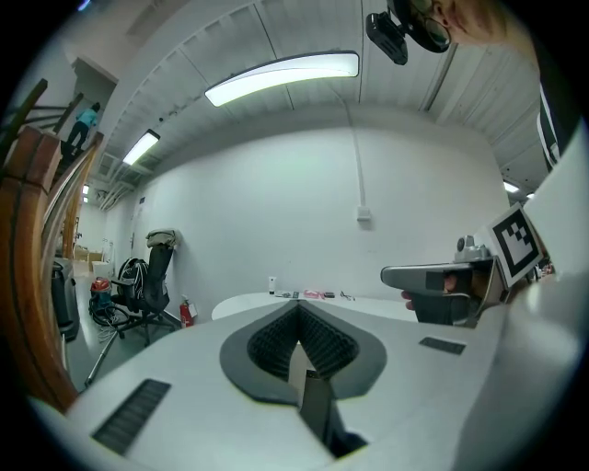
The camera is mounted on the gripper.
Estimate the distance from the camera to pixel (246,238). I need it in metres. Tell me briefly.

Roughly 1.108 meters from the viewpoint.

Which object, pixel (239,122) or pixel (250,209), has more distance to the camera? Tell me briefly.

Pixel (239,122) is the farther one.

How far apart are pixel (239,122) and pixel (185,291) in real space, point to point in metres? Tell me briefly.

About 2.061 meters.

Is pixel (216,228) less than 0.9 meters out from the lens? Reply YES or NO.

NO

Measure pixel (250,209) to pixel (285,199), straight line. I need it in metres. Tell me briefly.

approx 0.315 meters

Can you tell how far pixel (248,203) is from the camera in metres? Tell me briefly.

Roughly 1.149 meters.

Find the depth of pixel (185,291). I need it in metres. Tell me briefly.

Maybe 1.223 meters.

Along the viewing direction, how far away is pixel (285,199) in metres? Tell me briefly.

About 1.074 meters from the camera.

